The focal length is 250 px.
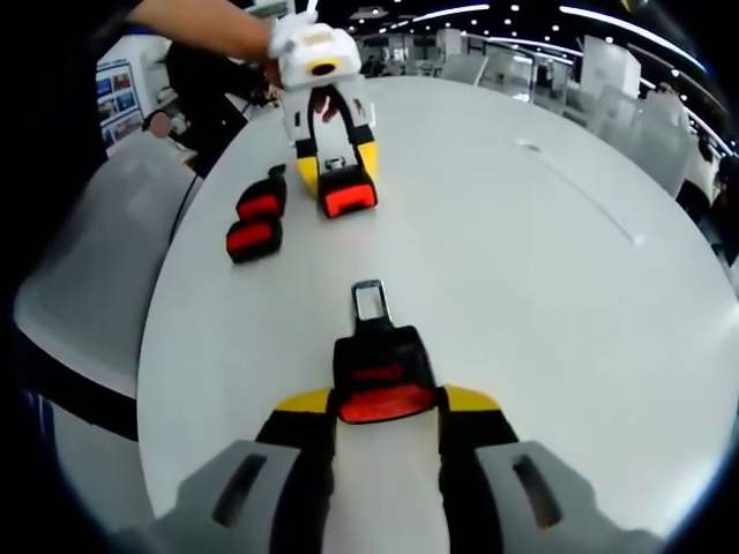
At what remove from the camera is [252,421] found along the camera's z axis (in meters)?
0.121

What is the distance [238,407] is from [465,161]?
0.368 metres

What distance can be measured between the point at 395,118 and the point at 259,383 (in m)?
0.541

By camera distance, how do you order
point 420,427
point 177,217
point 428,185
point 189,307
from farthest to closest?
1. point 177,217
2. point 428,185
3. point 189,307
4. point 420,427

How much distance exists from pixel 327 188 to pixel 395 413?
18.9 centimetres

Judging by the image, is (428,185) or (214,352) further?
(428,185)

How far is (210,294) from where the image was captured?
187 millimetres

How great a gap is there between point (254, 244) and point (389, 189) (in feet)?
0.494

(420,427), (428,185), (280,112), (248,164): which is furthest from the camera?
(280,112)

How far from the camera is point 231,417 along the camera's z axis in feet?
0.399

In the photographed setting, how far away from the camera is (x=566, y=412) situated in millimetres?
103

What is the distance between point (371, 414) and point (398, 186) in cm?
22.9

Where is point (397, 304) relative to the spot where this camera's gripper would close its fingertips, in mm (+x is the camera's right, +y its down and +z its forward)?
(10, -48, 39)

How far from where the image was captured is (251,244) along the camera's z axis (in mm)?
186

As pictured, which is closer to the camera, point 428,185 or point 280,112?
point 428,185

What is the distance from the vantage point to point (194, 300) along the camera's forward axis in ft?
0.605

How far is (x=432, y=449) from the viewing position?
10.7cm

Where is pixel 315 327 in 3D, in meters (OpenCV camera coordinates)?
(-0.042, 0.030, 0.159)

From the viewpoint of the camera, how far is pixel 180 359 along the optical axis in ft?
0.486

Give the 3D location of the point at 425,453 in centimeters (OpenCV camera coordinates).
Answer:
(2.5, 9.1, 10.6)

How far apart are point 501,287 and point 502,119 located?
557mm

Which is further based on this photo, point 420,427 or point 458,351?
point 458,351

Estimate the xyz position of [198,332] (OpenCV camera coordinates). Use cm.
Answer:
(-15.2, 4.2, 16.3)

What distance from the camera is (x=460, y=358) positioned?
0.137 m

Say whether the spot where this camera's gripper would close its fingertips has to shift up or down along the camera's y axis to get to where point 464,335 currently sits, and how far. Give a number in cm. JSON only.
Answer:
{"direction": "up", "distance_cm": 2.9}

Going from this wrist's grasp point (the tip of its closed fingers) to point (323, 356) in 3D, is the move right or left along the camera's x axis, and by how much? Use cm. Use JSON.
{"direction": "left", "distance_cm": 3.8}

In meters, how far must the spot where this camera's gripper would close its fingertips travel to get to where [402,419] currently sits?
0.018
